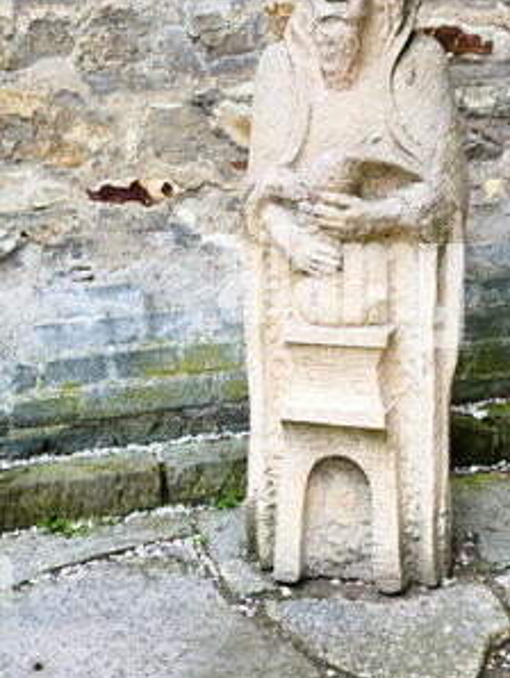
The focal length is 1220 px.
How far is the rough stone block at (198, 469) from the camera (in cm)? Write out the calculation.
Edge pixels: (160, 469), (246, 469)
Physical size ≈ 27.0 cm
Size in pixels = 246 - 160 = 86 px
Distance = focal length × physical size / size in pixels = 1220 × 27.0 / 86 = 383.0 cm
